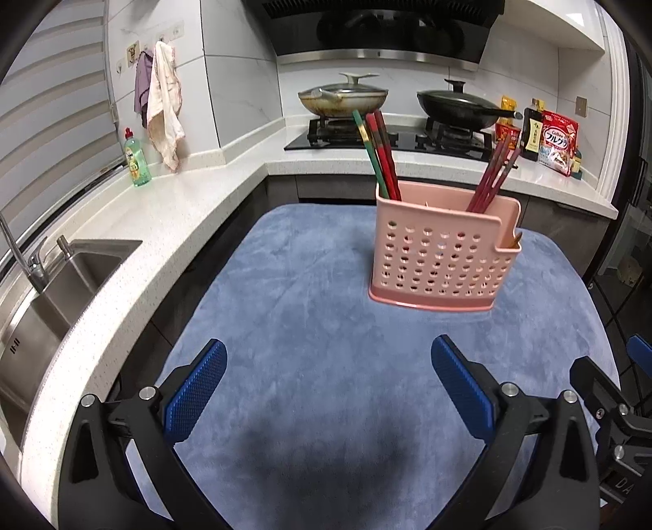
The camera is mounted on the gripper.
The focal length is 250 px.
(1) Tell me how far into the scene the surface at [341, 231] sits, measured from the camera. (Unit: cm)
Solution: 45.3
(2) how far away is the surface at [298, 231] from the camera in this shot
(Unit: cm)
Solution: 46.1
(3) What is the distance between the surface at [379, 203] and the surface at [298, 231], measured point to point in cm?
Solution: 24.3
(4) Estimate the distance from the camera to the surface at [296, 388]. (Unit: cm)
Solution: 24.0
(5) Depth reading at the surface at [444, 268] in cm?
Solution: 26.7
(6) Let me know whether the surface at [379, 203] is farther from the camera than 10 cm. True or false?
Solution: True.
